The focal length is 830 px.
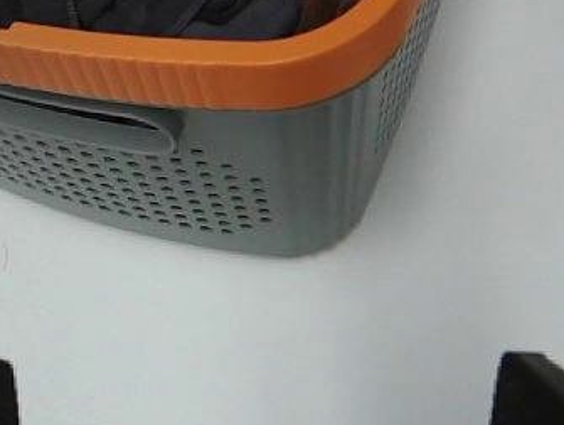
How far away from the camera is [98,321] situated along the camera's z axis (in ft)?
1.35

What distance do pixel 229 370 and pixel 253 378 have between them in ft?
0.04

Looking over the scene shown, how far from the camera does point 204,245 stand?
41.4cm

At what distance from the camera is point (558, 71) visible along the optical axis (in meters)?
0.45

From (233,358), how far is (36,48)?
20.0cm

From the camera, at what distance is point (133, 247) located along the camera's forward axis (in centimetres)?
42.8

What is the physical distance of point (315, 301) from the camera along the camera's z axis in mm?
408

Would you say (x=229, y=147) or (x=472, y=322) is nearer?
(x=229, y=147)

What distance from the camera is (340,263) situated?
0.41m

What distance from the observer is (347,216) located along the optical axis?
39.1 centimetres

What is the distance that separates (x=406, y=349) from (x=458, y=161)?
10.5 cm

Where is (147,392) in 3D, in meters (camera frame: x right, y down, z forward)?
(-0.064, 0.085, 0.395)

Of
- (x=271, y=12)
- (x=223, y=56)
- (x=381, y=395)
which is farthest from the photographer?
(x=271, y=12)

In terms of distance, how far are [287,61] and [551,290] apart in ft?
0.73

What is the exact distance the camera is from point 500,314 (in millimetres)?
398

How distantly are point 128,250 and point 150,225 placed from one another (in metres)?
0.03

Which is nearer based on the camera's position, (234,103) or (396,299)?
(234,103)

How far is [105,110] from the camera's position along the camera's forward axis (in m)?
0.28

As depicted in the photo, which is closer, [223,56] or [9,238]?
[223,56]

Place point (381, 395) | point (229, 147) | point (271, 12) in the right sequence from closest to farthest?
point (229, 147)
point (381, 395)
point (271, 12)

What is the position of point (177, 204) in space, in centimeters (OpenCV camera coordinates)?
(-4.6, -0.3, 36.6)

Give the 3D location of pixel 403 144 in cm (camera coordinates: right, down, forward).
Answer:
(6.4, -3.6, 44.1)

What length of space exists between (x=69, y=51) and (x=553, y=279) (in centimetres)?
26.2
